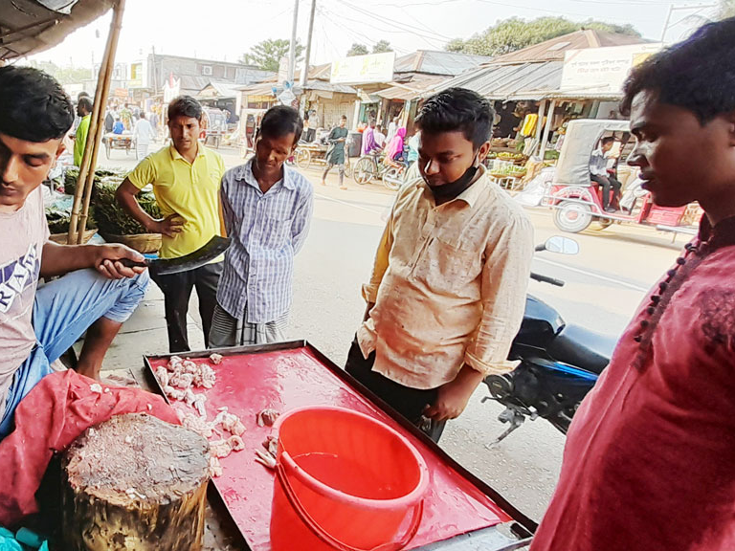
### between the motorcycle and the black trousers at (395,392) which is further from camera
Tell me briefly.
Farther: the motorcycle

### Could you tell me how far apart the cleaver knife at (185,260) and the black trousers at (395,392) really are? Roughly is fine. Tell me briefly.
Straight line: 0.7 m.

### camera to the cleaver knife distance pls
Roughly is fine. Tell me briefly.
Roughly 1.7 m from the viewpoint.

